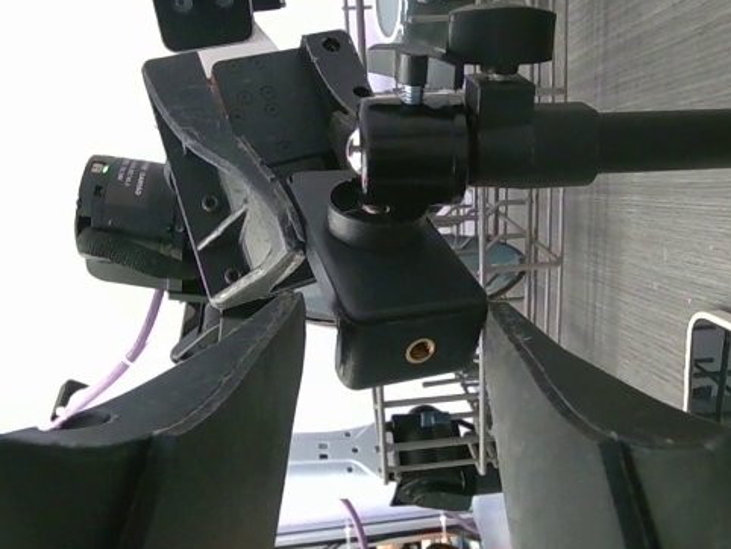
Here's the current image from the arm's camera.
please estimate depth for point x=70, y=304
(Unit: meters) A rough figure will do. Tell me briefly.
I'd estimate 0.84 m.
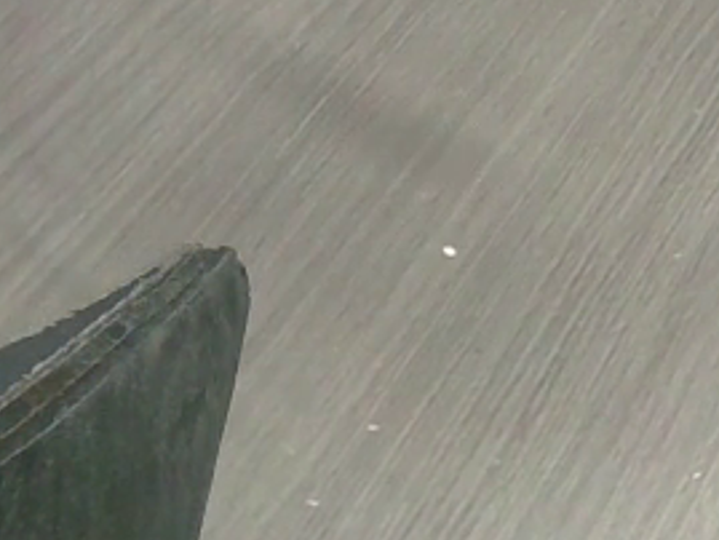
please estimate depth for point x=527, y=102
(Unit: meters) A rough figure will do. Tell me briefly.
I'd estimate 0.47 m.
